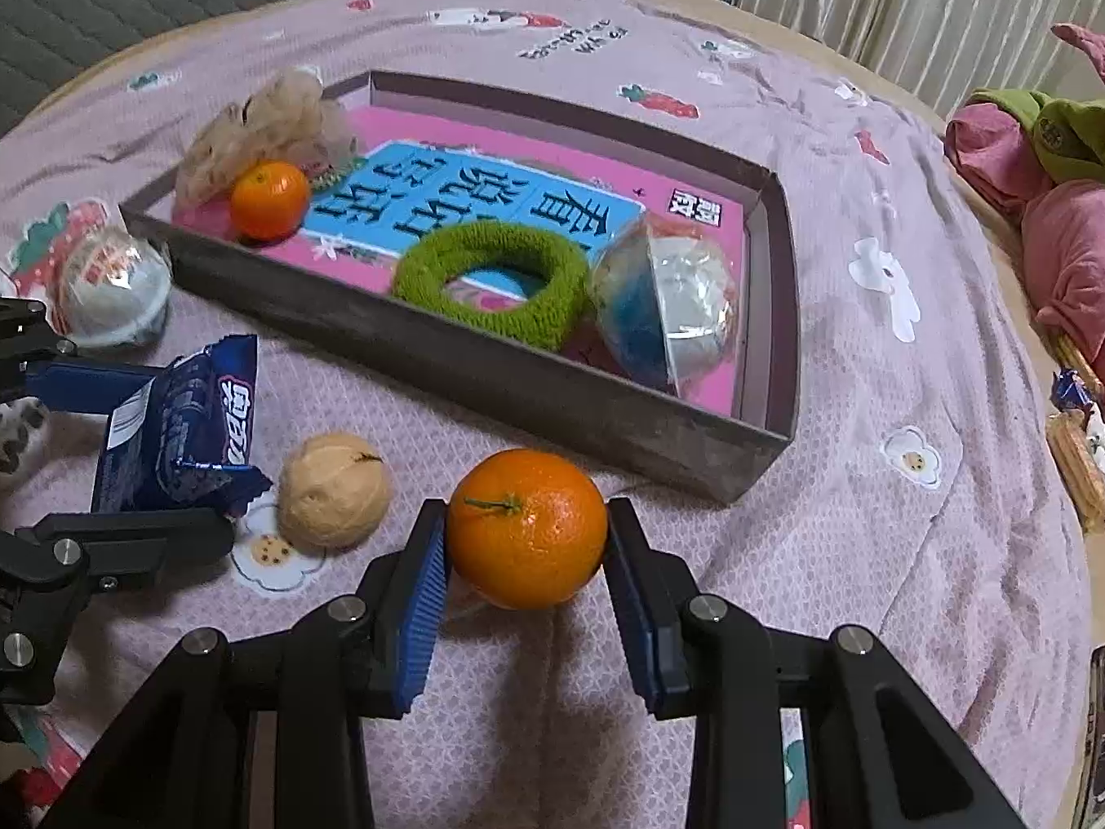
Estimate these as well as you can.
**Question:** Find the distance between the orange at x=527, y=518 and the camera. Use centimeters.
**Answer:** 10 centimeters

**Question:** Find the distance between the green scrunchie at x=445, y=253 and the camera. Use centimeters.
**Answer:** 19 centimeters

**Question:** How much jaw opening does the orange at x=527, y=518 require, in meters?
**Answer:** 0.04 meters

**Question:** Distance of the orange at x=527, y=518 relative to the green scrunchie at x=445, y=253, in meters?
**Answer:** 0.12 meters

